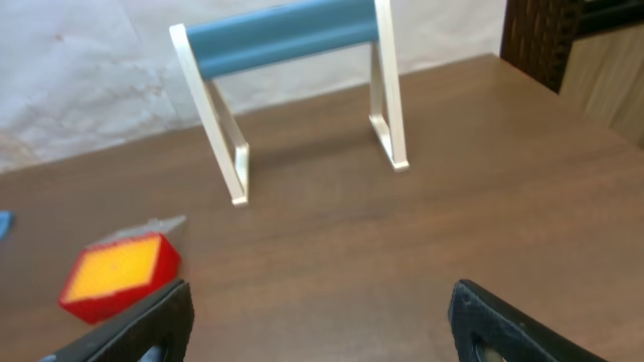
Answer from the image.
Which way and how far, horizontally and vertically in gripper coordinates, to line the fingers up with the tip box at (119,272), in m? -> left by 0.274 m / down by 0.239 m
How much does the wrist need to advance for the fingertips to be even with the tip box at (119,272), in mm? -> 251 mm
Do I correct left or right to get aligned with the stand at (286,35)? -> left
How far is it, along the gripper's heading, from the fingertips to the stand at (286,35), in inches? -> 16.4 in
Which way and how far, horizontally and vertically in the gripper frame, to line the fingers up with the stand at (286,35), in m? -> left by 0.054 m / up by 0.038 m
